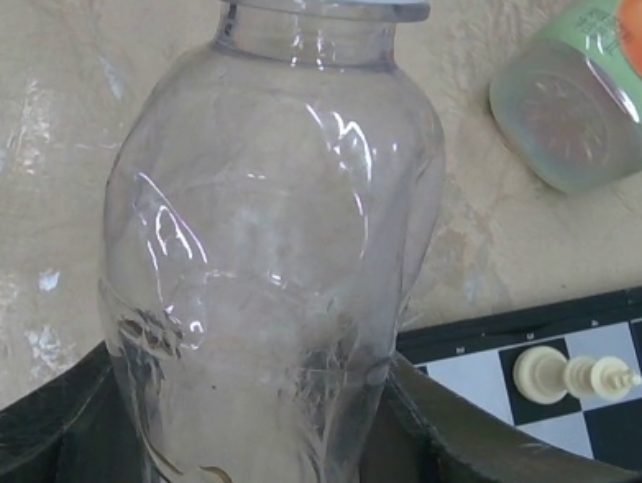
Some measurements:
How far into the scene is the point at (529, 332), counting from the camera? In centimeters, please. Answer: 31.1
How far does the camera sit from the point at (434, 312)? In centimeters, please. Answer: 32.4
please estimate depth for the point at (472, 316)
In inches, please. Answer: 12.9
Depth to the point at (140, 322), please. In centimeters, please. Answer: 8.7
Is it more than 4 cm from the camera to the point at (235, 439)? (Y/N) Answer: Y
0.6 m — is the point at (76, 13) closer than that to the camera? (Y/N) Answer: Y
